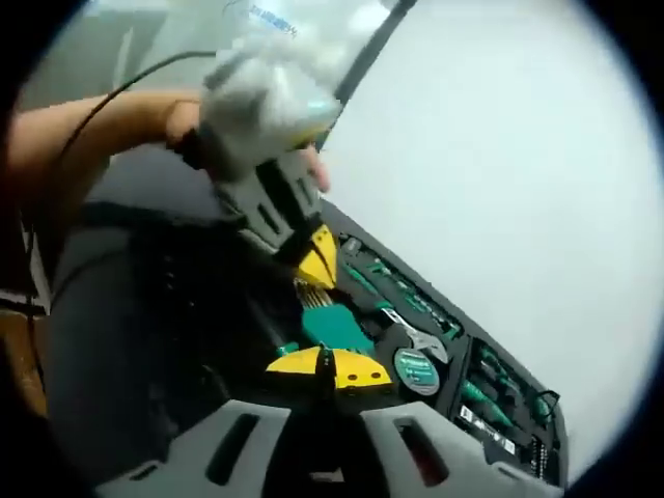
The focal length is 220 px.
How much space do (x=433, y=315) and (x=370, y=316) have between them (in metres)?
0.133

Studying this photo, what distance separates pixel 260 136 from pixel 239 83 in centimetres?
3.3

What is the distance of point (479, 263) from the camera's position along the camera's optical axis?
17.86 inches

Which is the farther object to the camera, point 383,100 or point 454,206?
point 383,100

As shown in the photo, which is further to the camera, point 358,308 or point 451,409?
point 358,308

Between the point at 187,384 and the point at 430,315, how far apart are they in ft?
0.959

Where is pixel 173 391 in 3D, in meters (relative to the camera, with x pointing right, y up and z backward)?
(-0.076, -0.070, -0.069)

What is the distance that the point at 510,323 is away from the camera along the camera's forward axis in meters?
0.380

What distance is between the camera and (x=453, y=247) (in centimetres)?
50.3

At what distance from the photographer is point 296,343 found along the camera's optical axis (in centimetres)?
13.7

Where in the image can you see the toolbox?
[519,383]

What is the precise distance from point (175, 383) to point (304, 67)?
88.3 cm

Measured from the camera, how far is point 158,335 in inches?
3.45

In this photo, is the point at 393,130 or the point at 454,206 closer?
the point at 454,206

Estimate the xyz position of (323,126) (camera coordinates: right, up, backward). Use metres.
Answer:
(-0.004, 0.071, -0.112)

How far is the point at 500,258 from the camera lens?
416mm

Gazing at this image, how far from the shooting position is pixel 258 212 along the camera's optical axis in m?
0.150

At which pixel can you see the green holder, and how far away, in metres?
(332, 324), 0.164 metres

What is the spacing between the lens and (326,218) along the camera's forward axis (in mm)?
543
